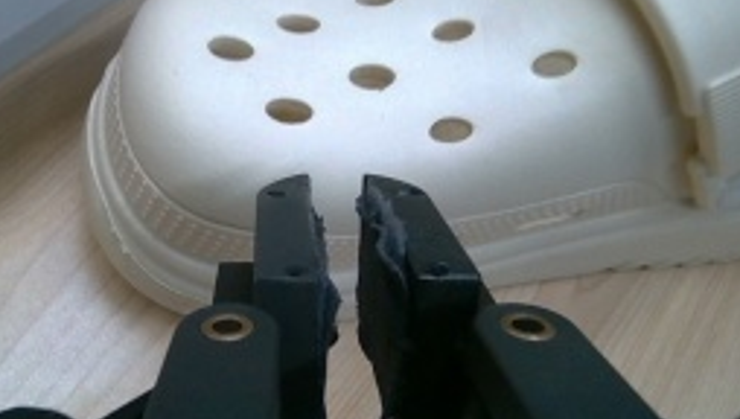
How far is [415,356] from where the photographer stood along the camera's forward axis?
3.08 inches

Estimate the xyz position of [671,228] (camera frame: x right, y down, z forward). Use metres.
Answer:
(0.085, 0.006, 0.196)

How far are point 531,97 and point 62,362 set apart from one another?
0.128m

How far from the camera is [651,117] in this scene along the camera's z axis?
0.510ft

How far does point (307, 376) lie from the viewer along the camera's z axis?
0.254 ft

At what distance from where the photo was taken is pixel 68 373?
14.9 cm

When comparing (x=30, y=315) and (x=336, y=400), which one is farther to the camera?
(x=336, y=400)

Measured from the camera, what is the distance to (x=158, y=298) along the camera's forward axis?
15.4 centimetres

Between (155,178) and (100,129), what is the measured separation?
43mm

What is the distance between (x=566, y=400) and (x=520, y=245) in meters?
0.112

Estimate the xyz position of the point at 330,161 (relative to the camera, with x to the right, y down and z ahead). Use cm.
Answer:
(-0.8, -0.9, 11.9)

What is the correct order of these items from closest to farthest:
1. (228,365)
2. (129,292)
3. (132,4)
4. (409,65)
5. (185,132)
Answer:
(228,365) < (185,132) < (409,65) < (129,292) < (132,4)

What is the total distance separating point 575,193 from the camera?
0.525ft

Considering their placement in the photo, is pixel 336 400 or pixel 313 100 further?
pixel 336 400

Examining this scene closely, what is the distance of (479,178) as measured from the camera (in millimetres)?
137

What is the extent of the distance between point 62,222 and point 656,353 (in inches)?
7.46

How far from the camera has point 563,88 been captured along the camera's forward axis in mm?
147

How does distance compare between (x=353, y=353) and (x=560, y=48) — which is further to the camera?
(x=353, y=353)

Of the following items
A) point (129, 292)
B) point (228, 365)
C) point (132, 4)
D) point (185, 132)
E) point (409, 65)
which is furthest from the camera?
point (132, 4)

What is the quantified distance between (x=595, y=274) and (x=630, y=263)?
14 mm

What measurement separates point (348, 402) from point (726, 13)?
0.126 metres

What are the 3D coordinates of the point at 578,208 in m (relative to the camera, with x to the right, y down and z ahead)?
(0.050, 0.000, 0.165)

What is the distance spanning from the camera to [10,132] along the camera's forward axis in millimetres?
173
